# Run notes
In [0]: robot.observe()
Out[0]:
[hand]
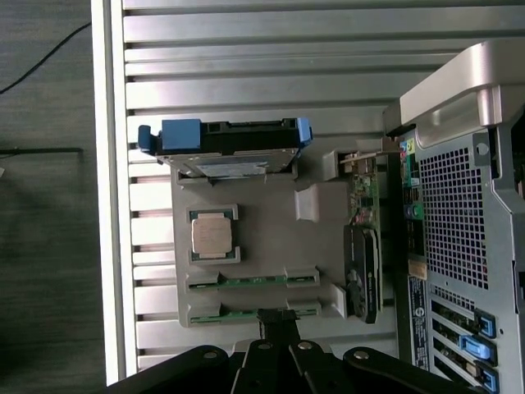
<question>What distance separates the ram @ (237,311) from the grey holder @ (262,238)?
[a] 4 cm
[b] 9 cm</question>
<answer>b</answer>
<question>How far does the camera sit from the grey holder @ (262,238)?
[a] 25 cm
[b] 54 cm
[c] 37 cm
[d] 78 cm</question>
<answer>c</answer>
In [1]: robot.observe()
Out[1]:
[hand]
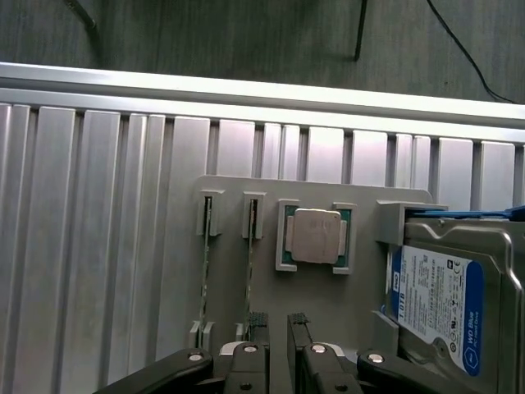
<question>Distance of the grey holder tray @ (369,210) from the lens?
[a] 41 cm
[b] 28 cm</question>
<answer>b</answer>
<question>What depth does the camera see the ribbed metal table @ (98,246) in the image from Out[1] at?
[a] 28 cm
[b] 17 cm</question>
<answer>a</answer>
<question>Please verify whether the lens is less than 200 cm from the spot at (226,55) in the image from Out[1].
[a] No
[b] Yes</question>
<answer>b</answer>
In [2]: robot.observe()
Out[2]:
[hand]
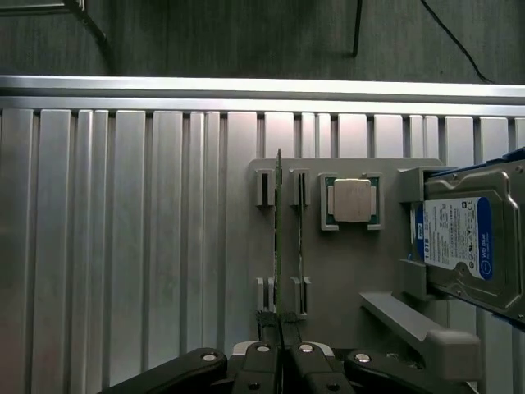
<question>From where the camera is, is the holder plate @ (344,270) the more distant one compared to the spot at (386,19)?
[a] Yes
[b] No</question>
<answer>b</answer>
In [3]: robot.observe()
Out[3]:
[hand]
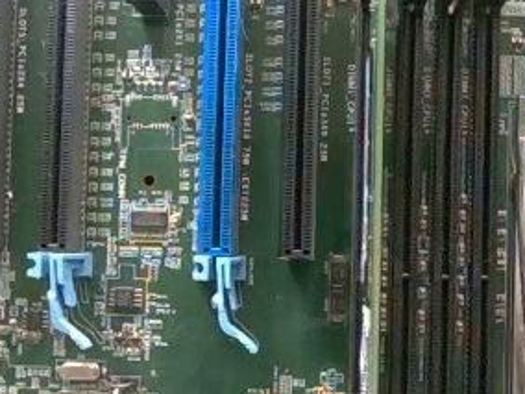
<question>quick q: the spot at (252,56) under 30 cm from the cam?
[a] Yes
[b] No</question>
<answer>a</answer>
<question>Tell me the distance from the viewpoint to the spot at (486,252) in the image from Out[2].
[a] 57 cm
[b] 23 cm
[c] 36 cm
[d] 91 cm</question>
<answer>b</answer>
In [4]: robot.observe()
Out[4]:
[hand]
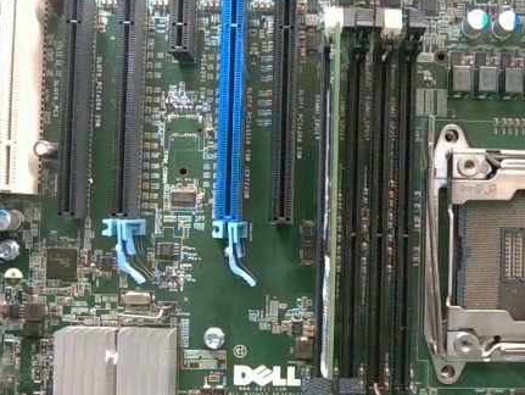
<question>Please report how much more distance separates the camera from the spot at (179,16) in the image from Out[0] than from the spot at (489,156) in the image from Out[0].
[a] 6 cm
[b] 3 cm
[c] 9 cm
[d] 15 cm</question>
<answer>d</answer>
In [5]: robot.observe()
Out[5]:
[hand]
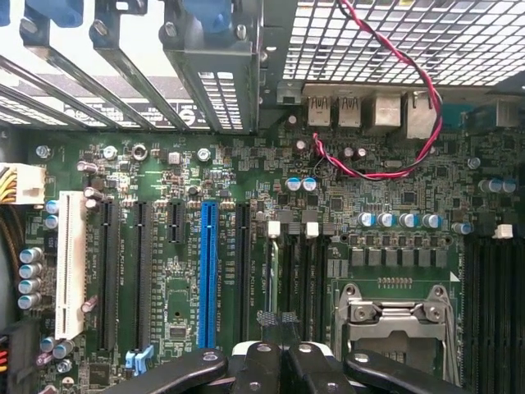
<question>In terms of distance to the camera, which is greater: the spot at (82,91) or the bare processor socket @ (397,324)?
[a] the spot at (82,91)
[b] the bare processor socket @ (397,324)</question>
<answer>b</answer>
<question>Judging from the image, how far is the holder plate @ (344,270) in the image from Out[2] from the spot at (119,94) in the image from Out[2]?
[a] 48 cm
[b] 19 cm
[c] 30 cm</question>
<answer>c</answer>
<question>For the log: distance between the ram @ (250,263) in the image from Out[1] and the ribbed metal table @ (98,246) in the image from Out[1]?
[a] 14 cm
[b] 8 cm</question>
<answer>a</answer>
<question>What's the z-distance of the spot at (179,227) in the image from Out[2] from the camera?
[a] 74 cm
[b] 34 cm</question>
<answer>b</answer>
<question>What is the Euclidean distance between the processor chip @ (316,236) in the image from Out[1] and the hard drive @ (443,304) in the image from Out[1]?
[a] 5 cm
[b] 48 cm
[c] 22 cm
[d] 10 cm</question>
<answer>d</answer>
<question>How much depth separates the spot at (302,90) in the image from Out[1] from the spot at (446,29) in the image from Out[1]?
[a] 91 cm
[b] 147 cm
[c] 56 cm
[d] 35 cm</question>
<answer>a</answer>
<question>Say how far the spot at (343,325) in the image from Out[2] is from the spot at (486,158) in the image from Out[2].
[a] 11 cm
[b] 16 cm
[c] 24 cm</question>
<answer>c</answer>
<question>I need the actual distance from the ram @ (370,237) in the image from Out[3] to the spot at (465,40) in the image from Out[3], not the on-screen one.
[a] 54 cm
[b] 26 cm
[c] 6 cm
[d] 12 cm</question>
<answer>c</answer>
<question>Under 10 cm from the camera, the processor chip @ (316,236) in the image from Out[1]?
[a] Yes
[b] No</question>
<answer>b</answer>
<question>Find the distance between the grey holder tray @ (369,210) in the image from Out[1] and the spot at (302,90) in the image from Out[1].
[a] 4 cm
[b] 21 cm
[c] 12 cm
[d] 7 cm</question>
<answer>c</answer>
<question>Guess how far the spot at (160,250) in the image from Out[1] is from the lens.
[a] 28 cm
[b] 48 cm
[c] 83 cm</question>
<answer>a</answer>
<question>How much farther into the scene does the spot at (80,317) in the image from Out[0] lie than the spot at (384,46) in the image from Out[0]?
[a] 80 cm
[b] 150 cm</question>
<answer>a</answer>
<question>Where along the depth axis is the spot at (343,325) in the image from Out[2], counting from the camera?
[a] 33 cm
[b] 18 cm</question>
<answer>a</answer>
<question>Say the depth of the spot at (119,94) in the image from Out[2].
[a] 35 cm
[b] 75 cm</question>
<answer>a</answer>
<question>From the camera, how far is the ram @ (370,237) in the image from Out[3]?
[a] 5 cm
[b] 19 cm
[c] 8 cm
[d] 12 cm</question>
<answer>b</answer>
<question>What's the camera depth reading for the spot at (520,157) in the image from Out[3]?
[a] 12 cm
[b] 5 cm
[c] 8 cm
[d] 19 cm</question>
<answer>d</answer>
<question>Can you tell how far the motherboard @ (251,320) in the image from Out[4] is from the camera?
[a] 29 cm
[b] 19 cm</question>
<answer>b</answer>
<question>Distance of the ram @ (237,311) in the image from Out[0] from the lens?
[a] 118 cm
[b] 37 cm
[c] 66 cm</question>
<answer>b</answer>
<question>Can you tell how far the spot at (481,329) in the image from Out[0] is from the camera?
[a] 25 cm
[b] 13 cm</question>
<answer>a</answer>
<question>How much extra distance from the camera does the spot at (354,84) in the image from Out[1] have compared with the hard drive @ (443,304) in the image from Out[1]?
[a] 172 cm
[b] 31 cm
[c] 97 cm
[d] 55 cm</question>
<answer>c</answer>
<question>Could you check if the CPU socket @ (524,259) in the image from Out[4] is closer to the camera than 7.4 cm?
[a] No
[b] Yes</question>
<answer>a</answer>
